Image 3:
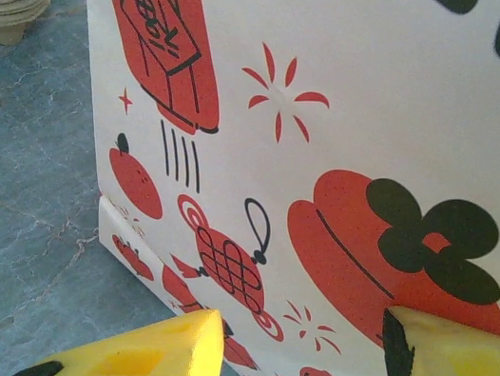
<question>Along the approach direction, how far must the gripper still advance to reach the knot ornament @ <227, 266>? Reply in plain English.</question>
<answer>The remaining forward travel before the fingers are even with the knot ornament @ <227, 266> is 5.1 cm.</answer>
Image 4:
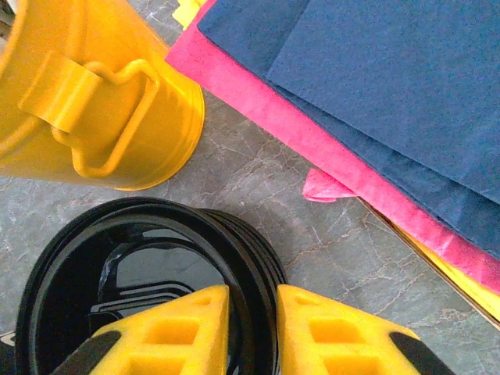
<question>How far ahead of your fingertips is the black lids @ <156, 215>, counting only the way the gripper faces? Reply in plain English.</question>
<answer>The approach depth from the fingertips to the black lids @ <156, 215> is about 2.3 cm.</answer>
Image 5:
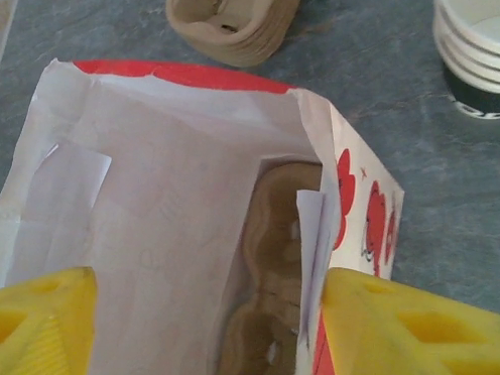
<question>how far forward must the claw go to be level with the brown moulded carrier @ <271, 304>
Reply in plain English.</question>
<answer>To be level with the brown moulded carrier @ <271, 304>, the gripper must still advance 16.0 cm.</answer>
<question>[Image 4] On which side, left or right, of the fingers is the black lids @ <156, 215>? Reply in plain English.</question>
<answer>To line up with the black lids @ <156, 215>, the gripper must shift left.</answer>
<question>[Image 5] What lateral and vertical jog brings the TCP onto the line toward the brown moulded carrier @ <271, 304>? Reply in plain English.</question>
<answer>The planar move that aligns the end effector with the brown moulded carrier @ <271, 304> is 5.0 cm right and 18.8 cm down.</answer>
